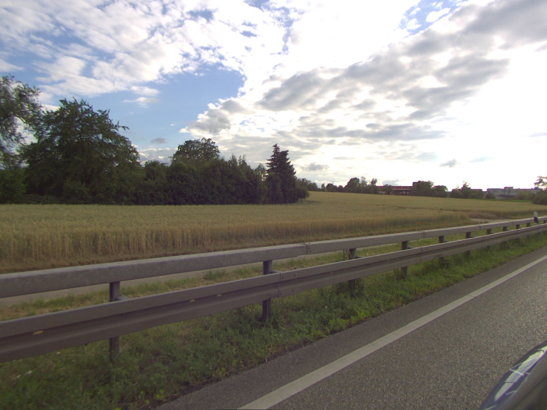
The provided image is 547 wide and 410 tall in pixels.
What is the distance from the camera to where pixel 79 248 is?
11641 mm

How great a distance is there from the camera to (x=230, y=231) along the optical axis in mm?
16573

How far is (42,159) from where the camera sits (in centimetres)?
3289

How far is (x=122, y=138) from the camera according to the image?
3515cm

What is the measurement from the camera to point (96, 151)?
109 feet

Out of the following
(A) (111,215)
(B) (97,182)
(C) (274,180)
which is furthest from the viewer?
(C) (274,180)

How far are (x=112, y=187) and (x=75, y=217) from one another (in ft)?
58.5

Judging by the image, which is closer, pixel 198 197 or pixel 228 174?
pixel 198 197

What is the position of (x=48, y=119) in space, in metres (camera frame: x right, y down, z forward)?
(-22.52, -8.25, 32.32)

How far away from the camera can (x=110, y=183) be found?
33.4 metres

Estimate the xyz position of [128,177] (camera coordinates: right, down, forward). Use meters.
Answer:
(-16.08, -2.92, 36.50)

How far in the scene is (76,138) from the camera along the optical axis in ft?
103

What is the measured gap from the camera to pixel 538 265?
339 inches

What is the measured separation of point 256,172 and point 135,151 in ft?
54.0

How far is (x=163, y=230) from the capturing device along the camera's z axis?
14.2m

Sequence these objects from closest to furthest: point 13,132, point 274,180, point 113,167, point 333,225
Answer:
point 333,225 → point 113,167 → point 13,132 → point 274,180

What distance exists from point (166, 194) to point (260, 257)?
26.3 m

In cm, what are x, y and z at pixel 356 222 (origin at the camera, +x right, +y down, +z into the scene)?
(571, 117, 2406)

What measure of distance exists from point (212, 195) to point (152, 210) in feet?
57.6

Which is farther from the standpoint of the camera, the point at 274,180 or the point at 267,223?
the point at 274,180

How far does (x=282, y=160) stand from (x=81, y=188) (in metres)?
31.3

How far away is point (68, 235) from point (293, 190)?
42892mm

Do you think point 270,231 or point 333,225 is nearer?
point 270,231
